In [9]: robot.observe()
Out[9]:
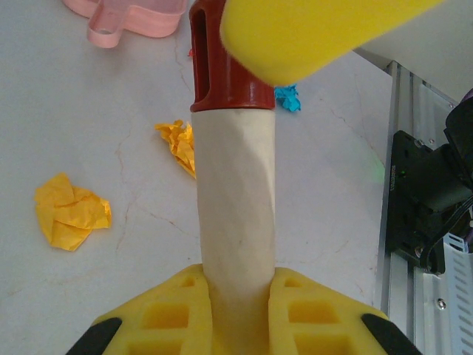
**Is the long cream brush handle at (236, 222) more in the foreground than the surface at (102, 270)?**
yep

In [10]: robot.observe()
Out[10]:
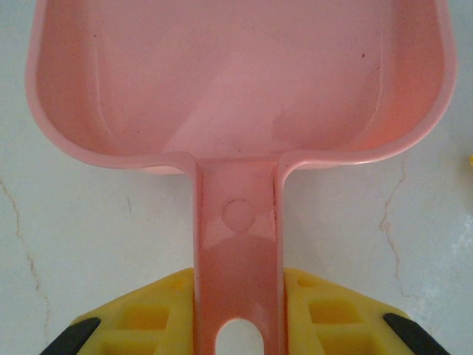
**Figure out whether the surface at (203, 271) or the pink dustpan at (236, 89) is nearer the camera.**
surface at (203, 271)

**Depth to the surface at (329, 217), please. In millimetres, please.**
121

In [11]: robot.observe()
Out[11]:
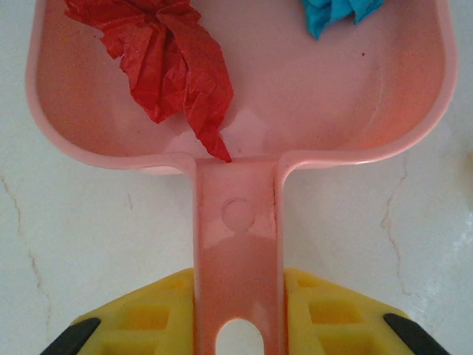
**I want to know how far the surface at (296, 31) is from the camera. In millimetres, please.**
123

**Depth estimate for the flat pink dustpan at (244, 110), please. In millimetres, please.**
126

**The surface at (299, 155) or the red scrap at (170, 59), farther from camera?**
red scrap at (170, 59)

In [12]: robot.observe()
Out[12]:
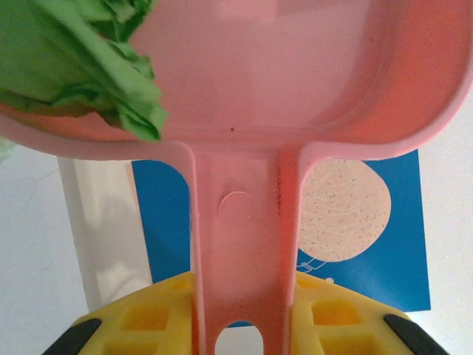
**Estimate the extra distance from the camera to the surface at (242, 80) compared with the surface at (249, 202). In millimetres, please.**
29

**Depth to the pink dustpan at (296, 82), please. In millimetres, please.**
103

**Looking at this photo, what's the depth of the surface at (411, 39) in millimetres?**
99

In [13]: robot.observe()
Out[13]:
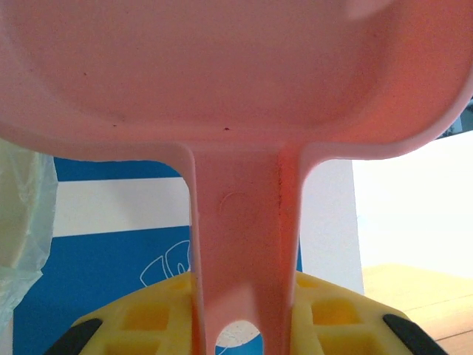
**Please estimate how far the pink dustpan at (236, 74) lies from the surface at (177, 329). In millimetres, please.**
75

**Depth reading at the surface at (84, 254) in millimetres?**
592

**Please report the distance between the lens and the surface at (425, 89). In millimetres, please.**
91

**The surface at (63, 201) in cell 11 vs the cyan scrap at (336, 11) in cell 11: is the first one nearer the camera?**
nope

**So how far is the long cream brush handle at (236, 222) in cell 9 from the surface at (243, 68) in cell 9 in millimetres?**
39

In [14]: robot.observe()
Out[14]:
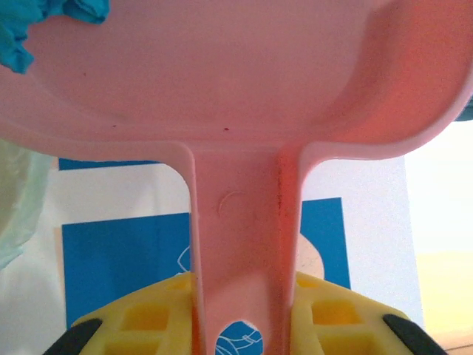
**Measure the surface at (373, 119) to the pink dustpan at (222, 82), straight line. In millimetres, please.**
52

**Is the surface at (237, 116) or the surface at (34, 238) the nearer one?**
surface at (237, 116)

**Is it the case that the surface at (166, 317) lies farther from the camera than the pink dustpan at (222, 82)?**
nope

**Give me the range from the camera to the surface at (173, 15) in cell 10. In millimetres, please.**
128

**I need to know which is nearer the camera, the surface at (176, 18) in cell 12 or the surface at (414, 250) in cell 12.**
surface at (176, 18) in cell 12

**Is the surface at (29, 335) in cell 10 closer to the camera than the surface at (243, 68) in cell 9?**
nope

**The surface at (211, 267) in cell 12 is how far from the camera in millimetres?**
71

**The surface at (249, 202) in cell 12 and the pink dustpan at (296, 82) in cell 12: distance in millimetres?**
55

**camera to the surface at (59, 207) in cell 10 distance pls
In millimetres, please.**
141

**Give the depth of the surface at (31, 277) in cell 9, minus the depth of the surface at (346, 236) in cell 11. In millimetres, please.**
60

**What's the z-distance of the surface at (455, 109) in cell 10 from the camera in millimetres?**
113

